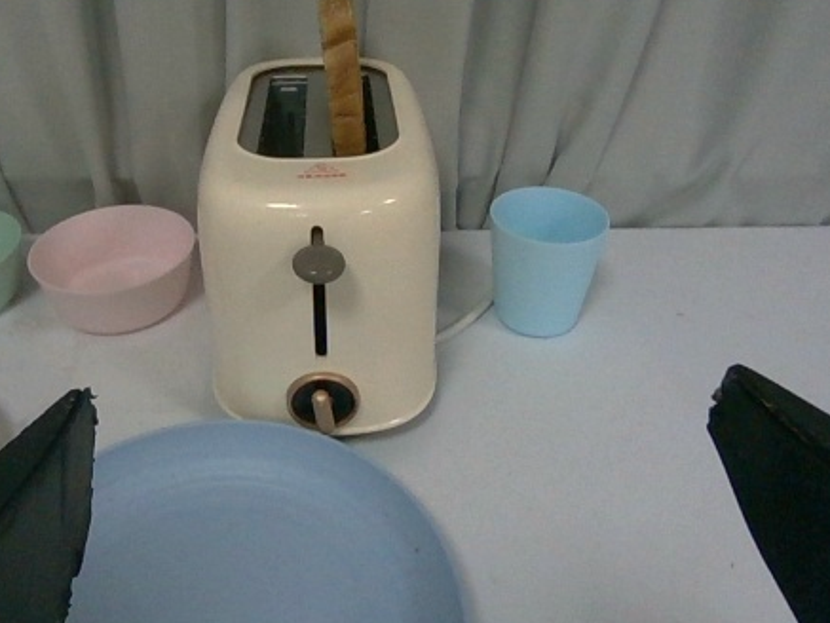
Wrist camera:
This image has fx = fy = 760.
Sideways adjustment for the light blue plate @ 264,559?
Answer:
3.2 centimetres left
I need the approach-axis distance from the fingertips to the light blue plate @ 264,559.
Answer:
15.8 centimetres
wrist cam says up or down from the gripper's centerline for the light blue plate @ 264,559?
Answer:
down
